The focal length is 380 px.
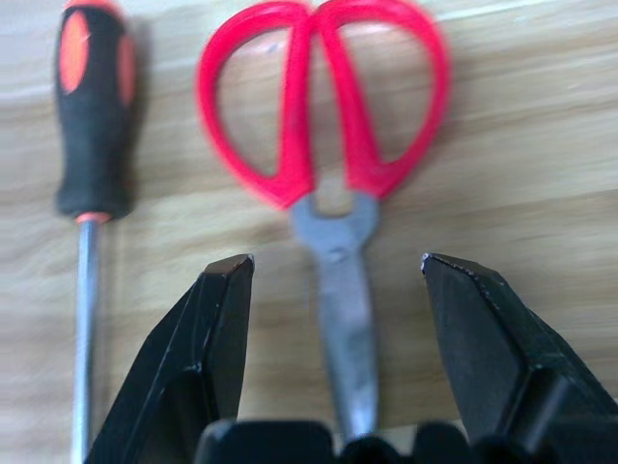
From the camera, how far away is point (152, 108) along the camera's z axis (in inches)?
5.59

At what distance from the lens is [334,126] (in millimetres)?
130

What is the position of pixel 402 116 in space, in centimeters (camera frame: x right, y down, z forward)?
(3.1, -4.0, 12.9)

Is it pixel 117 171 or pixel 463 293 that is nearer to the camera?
pixel 463 293

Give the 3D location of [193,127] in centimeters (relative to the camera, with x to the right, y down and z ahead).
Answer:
(-4.2, -3.8, 13.7)

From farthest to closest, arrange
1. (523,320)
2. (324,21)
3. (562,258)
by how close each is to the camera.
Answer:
(324,21), (562,258), (523,320)

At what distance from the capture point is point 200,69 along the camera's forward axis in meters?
0.136

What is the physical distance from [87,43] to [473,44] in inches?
5.22

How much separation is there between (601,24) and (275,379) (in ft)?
0.530

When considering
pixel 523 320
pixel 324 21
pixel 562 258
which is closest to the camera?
pixel 523 320

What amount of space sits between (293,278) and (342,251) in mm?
17

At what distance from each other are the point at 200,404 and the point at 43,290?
0.306 ft

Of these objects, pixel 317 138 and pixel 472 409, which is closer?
pixel 472 409

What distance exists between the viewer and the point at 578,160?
11.9 centimetres

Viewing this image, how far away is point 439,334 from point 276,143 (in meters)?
0.080

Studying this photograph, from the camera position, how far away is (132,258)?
0.411 feet

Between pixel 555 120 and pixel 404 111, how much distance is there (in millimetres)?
49

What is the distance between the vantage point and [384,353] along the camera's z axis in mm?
107

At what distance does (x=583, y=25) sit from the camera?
0.435 feet

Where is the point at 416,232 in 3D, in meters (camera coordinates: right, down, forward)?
(0.033, 0.000, 0.117)

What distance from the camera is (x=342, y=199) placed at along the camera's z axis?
12.3 centimetres

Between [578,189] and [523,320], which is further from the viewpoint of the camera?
[578,189]

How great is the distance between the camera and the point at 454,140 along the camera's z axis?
12.4 cm
